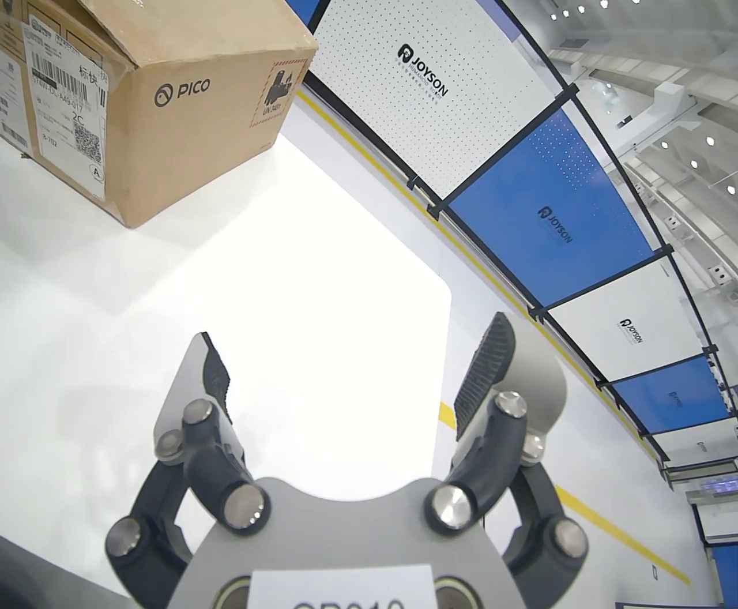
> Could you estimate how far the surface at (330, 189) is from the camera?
Roughly 0.497 meters from the viewpoint.
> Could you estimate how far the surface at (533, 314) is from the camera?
Roughly 2.609 meters from the viewpoint.
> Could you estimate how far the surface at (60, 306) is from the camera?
Roughly 0.217 meters from the viewpoint.
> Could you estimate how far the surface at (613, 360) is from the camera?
Roughly 2.819 meters from the viewpoint.
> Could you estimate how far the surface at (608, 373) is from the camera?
Roughly 2.964 meters from the viewpoint.
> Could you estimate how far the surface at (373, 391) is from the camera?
Roughly 0.369 meters from the viewpoint.
